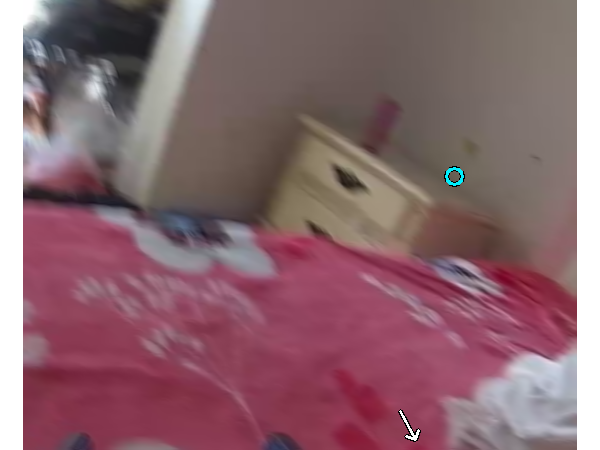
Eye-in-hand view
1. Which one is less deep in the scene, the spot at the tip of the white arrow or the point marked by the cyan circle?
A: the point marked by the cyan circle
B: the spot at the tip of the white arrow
B
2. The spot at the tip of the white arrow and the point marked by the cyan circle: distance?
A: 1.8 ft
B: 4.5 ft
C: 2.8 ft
B
